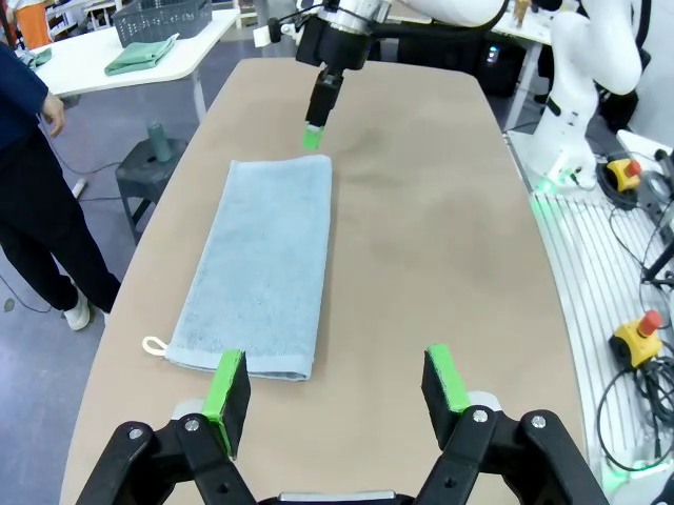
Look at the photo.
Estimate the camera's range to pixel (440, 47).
167.1 cm
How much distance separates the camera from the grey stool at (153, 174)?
128.1 cm
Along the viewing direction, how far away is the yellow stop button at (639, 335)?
51.6 cm
